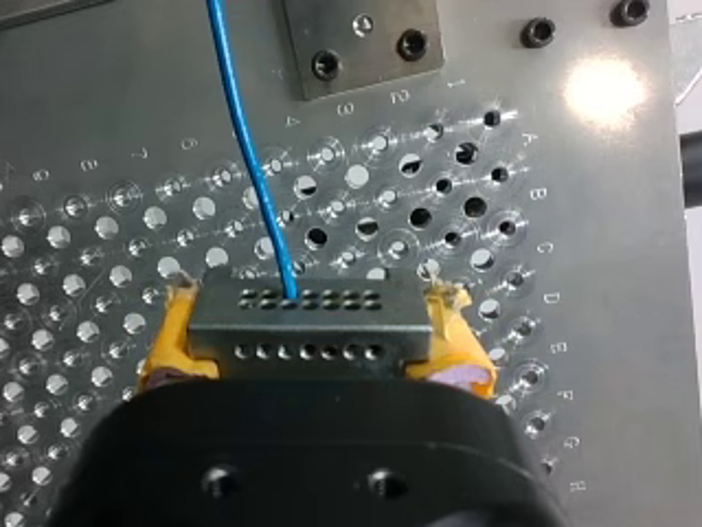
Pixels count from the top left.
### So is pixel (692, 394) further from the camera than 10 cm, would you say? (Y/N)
Y

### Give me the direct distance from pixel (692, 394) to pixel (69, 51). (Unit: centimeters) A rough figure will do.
28 cm

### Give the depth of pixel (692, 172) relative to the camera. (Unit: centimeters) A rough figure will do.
28 cm, roughly.

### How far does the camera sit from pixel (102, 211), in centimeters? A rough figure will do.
Pixel (102, 211) sits about 26 cm away.

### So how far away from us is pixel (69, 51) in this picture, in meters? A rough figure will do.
I'd say 0.24 m.

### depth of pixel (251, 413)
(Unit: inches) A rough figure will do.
3 in or so.

